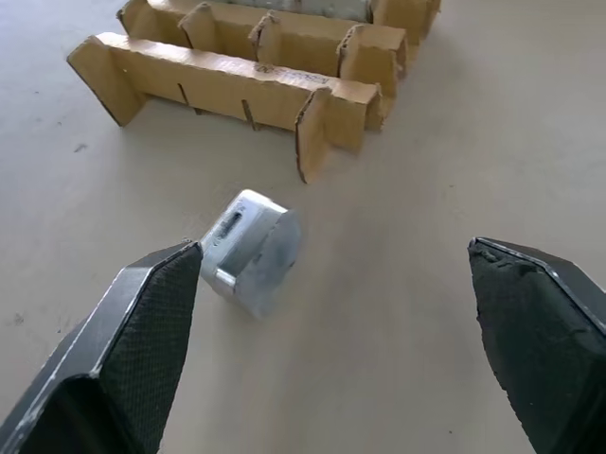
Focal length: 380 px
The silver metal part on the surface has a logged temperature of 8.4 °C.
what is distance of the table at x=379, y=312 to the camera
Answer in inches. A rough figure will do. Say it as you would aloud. Six inches.
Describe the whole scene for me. Two dark gripper jaws come in from the left and right edges over a plain greyish-beige surface. A silver metal part with a dark slot in one face sits by itself near the left jaw. At the top there's a brown cardboard divider made of interlocking slotted strips, with a greyish object partly visible at the upper edge.
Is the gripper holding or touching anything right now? No, the jaws are open and empty.
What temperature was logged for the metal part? 8.4 °C
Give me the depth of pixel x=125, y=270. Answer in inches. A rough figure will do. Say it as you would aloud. Three inches.
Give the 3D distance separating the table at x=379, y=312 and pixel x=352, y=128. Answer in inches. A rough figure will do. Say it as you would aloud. Four inches.
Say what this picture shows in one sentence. An open black gripper is over a plain greyish-beige surface with a small shiny silver metal part between its jaws and a slotted cardboard divider behind it.
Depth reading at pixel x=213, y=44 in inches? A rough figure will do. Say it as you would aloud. Nine inches.
